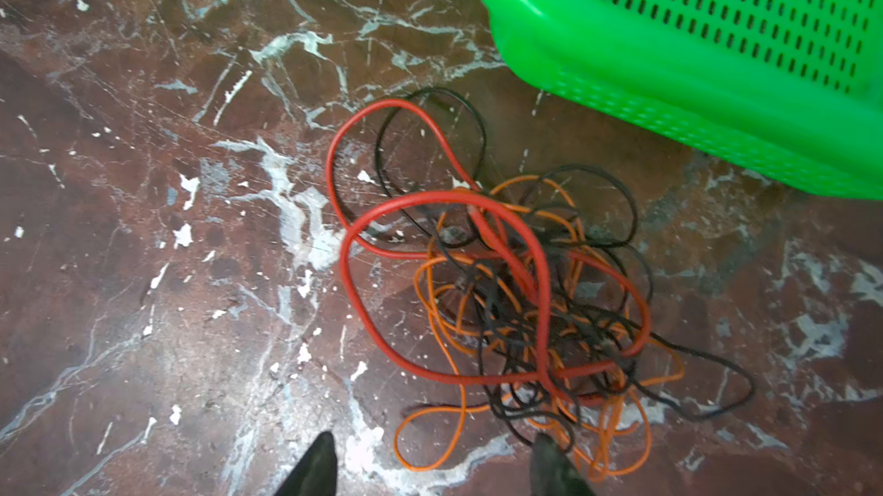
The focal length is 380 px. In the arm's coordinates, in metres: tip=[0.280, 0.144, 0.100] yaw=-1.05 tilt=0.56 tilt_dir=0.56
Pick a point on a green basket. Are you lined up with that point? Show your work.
Green basket: pixel (770, 27)
Where the gripper would land: (428, 365)
Gap right in the picture ~ 0.170 m
Gap up in the picture ~ 0.153 m
Picture right, in the arm's axes = (cos(yaw), sin(yaw)) = (cos(-1.05), sin(-1.05)) = (0.498, -0.867)
Picture up, in the arm's axes = (-sin(yaw), cos(yaw)) = (0.867, 0.498)
Move = gap right * picture right + gap up * picture up = 0.170 * (0.498, -0.867) + 0.153 * (0.867, 0.498) = (0.217, -0.071) m
New position = tip + move = (0.280, 0.144) + (0.217, -0.071) = (0.497, 0.073) m
Distance to move = sqrt(0.217**2 + (-0.071)**2) = 0.228 m
Lined up (within 0.02 m)? 0.228 >= 0.02, so no
